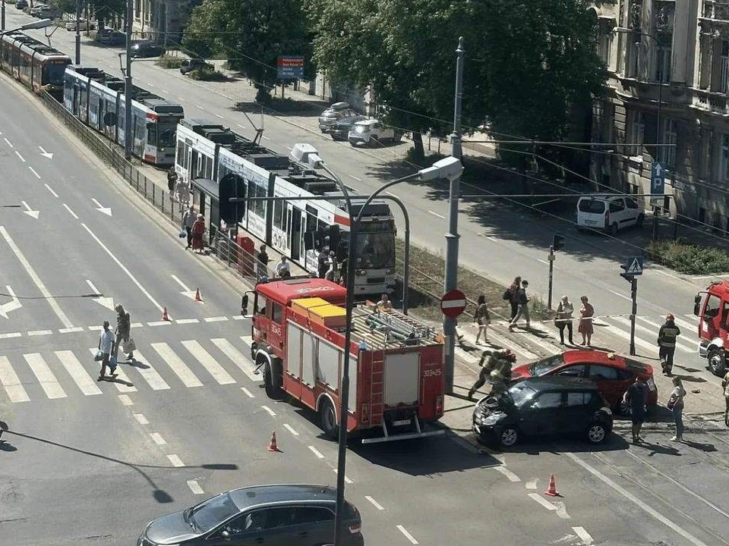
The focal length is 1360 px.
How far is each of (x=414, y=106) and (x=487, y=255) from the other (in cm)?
1412

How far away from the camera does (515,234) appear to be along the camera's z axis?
5296cm

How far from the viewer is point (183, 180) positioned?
57475 mm

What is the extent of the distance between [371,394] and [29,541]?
7681 millimetres

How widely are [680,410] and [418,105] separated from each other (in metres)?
32.5

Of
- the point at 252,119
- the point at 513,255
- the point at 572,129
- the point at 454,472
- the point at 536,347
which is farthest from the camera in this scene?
the point at 252,119

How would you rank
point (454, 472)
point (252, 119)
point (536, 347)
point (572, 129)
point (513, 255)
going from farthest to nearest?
point (252, 119) → point (572, 129) → point (513, 255) → point (536, 347) → point (454, 472)

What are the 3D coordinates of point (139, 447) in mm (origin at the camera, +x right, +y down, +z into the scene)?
(-4762, 3702, 28781)

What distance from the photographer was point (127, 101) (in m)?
63.7

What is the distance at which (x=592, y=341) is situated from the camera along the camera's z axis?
3830 centimetres

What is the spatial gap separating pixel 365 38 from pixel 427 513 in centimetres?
3776

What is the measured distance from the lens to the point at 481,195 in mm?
55485

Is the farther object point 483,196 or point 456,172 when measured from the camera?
point 483,196

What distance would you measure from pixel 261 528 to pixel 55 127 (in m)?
54.9

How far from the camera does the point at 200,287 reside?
143 feet

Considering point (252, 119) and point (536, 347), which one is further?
point (252, 119)

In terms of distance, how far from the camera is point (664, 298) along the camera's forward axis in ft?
144

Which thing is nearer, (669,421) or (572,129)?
(669,421)

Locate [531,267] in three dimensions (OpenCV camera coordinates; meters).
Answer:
(5.85, -0.20, 47.55)

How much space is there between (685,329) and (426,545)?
19.1m

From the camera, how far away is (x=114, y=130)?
68.0 m

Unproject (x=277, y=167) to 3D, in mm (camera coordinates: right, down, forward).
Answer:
(-3107, -3759, 48646)

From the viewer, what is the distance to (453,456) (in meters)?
28.5
